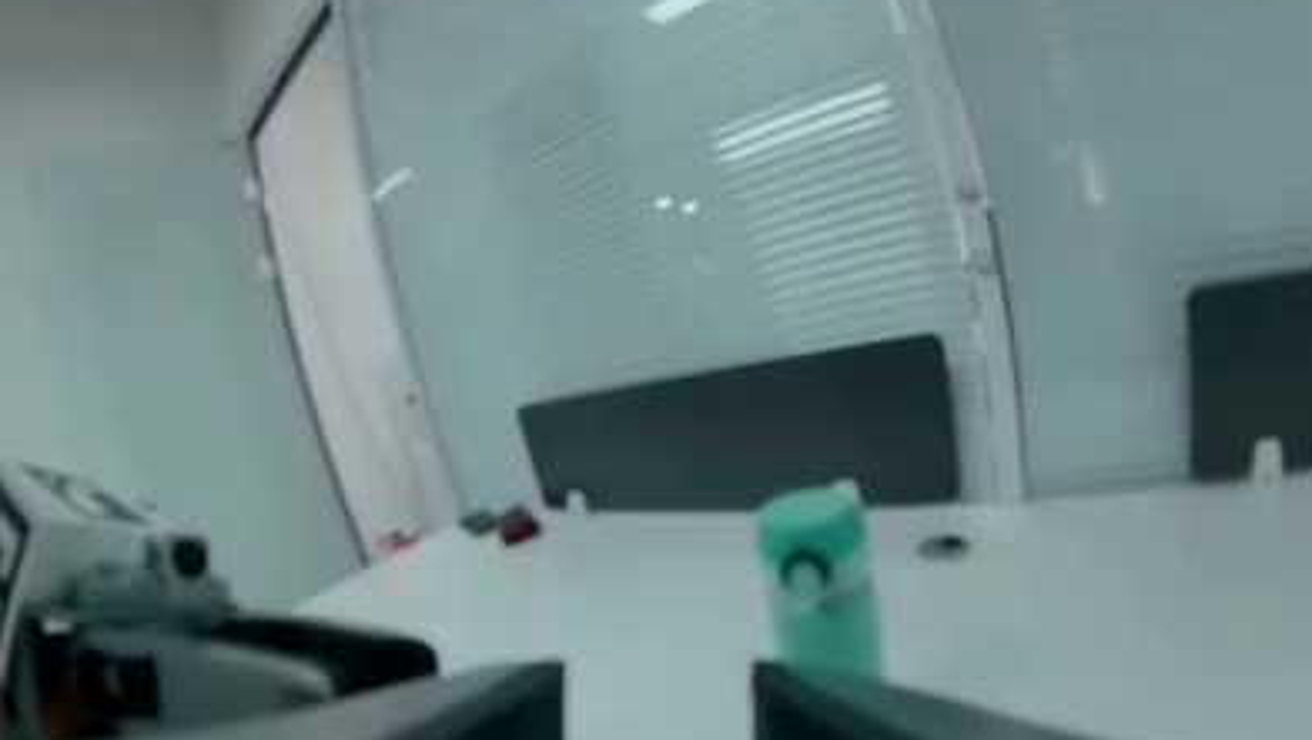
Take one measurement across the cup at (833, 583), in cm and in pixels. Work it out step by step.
Actual span ≈ 5.3 cm
Edges: (765, 593), (871, 578)
Span in the image = sqrt((871 - 765)^2 + (593 - 578)^2) = 107 px
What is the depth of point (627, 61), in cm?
73.3
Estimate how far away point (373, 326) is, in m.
1.883
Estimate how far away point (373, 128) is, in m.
1.143
